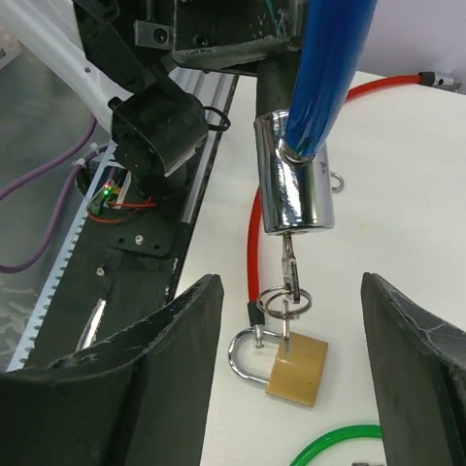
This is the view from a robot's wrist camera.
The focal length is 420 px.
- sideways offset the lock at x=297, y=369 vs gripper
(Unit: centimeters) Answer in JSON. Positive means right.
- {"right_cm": 0.2}
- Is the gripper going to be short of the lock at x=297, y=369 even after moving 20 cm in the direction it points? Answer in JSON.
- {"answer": false}
